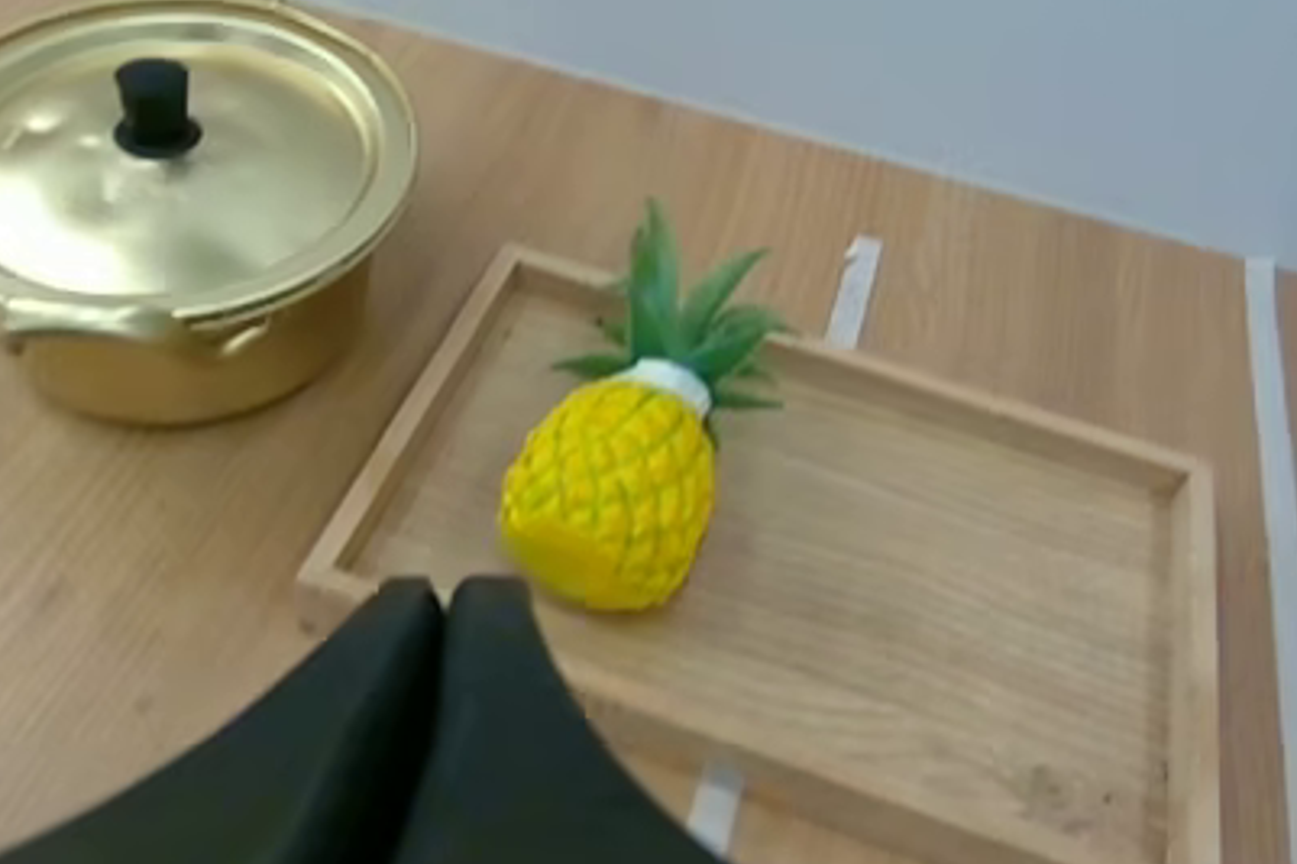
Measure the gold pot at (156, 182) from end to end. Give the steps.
Real span ≈ 16.6 cm
Opposite edges: (26, 27), (335, 358)
Apparent span = sqrt((335 - 26)^2 + (358 - 27)^2) = 453 px
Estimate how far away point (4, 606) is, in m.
0.375
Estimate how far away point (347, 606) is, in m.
0.363
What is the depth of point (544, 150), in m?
0.556
